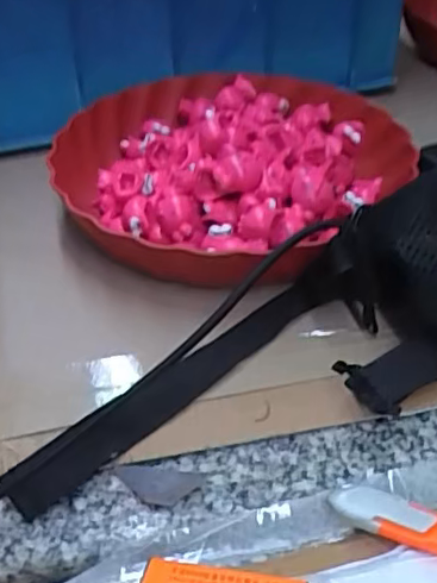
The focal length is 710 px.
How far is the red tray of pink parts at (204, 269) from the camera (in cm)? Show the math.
Edge pixels: (49, 173), (416, 173)
Real size ≈ 26.1 cm
Apparent size = 416 − 49 = 367 px
Depth = focal length × real size ÷ apparent size = 710 × 26.1 ÷ 367 = 50.5 cm
